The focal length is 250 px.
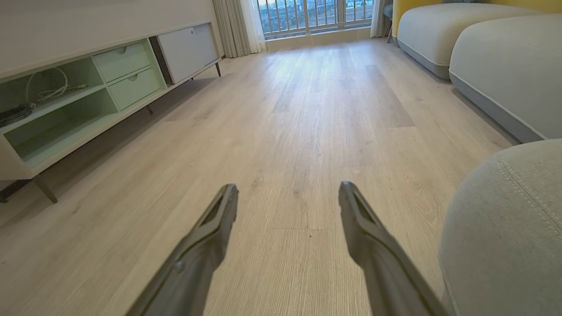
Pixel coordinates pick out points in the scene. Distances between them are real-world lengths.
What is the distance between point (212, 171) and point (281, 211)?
1.364ft

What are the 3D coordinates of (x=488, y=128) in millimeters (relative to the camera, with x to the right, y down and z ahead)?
(842, -119, 1011)

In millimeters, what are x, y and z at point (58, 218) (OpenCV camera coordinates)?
(-847, 233, 982)

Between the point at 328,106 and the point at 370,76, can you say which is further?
the point at 370,76

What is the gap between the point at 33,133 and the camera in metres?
1.276

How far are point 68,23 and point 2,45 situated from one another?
392 mm

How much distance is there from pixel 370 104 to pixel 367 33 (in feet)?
7.947

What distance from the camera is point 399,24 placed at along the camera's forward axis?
2.291m

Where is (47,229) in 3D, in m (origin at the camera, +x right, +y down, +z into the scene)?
(-0.851, 0.261, 0.938)

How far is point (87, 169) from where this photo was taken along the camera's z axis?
4.282 ft

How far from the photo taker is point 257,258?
684 mm

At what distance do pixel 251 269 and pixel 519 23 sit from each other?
1.379m

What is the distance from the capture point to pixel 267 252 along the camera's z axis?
0.696m

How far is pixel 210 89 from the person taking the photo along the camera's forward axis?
2240 mm

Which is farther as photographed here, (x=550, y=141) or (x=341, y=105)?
(x=341, y=105)

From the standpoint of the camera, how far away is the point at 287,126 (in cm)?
135.0

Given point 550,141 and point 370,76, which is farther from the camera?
point 370,76

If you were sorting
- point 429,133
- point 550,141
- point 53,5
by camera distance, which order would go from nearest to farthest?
point 550,141, point 429,133, point 53,5

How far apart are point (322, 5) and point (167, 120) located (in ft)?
9.450

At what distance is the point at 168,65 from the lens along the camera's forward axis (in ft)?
5.753

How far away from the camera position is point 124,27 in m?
1.769

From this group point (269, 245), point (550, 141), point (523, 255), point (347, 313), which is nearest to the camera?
point (523, 255)

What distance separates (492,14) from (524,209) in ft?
5.276
